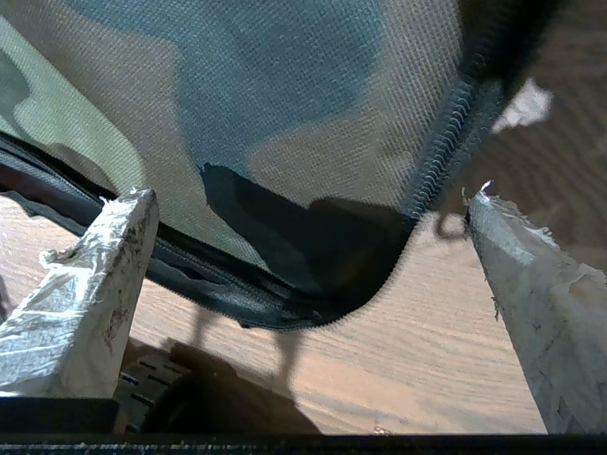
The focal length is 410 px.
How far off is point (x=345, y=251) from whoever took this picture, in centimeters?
14.8 cm
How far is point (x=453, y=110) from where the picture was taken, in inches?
4.4 in
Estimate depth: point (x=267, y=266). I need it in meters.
0.163 m
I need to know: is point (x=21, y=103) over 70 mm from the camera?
yes
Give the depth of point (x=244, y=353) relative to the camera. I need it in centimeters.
42.6 cm
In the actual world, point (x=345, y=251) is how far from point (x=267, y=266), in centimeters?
3.4 cm
